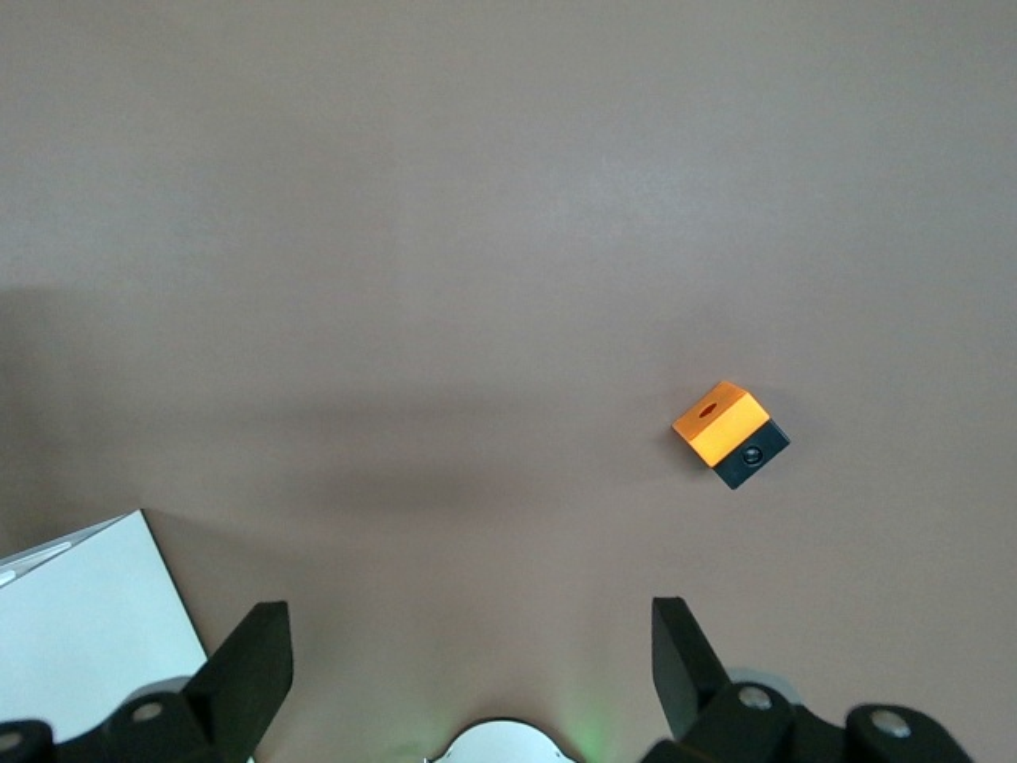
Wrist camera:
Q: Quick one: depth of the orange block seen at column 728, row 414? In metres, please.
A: About 0.568 m.
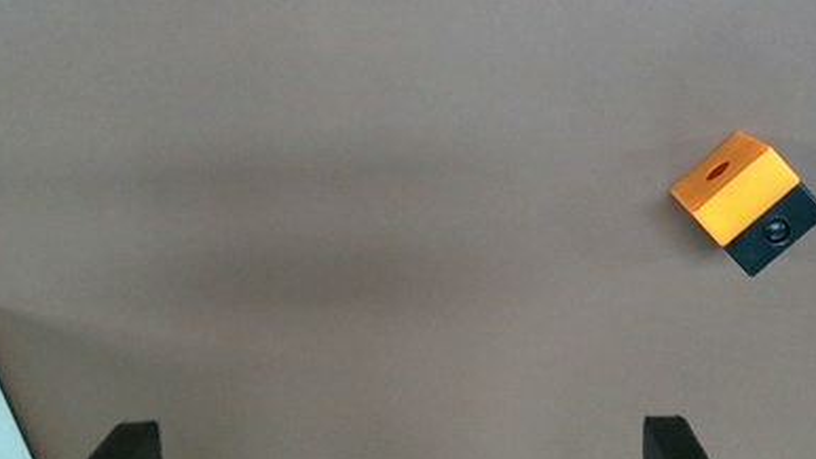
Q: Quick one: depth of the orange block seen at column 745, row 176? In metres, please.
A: About 0.569 m.
